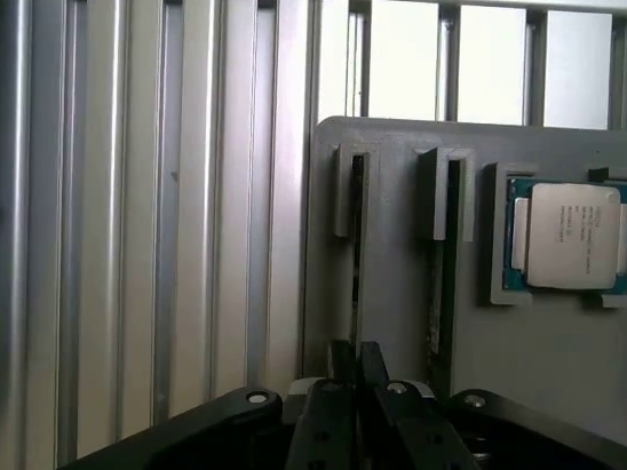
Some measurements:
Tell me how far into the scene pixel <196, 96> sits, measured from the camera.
192 mm

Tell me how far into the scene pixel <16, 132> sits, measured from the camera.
187 mm

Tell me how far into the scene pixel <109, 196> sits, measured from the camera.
191 mm

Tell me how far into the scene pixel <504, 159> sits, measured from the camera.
192 mm

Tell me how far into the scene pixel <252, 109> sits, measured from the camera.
194 mm

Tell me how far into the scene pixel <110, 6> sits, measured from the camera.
188 mm

